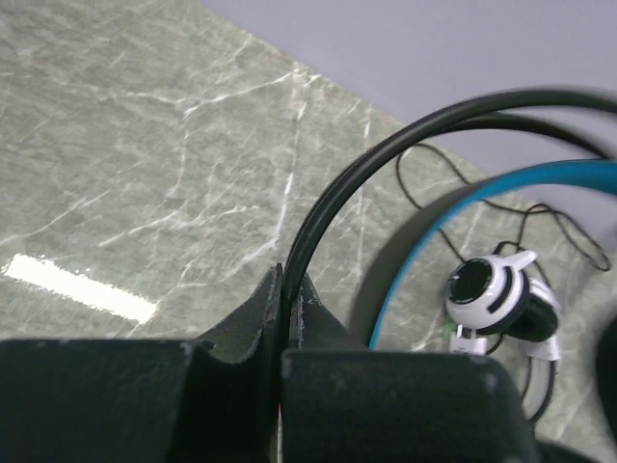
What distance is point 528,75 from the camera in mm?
446

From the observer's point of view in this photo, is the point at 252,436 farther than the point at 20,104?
No

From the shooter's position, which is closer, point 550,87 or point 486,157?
point 550,87

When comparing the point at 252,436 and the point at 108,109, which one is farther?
the point at 108,109

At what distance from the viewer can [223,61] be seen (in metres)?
0.478

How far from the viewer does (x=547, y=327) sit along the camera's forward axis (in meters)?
0.448

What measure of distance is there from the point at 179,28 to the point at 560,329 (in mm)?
693

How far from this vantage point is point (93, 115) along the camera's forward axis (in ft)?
1.301

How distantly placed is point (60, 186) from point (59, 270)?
0.273 ft

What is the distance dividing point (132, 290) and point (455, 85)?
458 mm

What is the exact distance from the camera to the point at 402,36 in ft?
1.480

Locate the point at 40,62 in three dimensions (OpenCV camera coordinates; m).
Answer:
(-0.280, -0.180, 0.391)

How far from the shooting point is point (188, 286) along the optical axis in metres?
0.385

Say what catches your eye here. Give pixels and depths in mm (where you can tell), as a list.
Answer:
- blue headband (454,207)
- white headphones (502,300): 422 mm

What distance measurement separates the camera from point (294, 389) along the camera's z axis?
31mm

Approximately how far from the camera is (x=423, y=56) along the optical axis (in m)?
0.467

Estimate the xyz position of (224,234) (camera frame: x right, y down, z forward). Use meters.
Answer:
(-0.091, 0.001, 0.415)

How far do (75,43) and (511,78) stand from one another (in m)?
0.507
